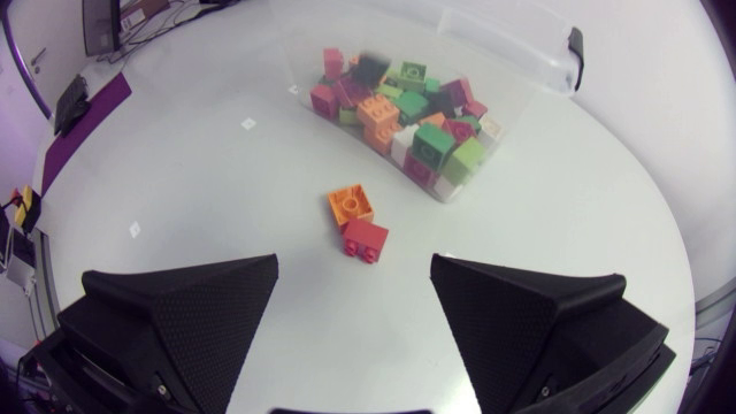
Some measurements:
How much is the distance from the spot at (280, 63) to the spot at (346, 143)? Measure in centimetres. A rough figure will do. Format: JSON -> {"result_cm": 22}
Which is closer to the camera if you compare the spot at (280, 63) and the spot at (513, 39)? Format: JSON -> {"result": "spot at (513, 39)"}
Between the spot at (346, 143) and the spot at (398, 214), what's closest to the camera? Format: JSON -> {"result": "spot at (398, 214)"}
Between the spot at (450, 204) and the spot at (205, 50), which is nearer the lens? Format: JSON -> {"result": "spot at (450, 204)"}
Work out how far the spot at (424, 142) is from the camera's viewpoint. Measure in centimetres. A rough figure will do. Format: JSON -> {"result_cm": 20}
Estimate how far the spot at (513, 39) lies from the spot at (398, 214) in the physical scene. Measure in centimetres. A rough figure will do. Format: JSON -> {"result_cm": 18}
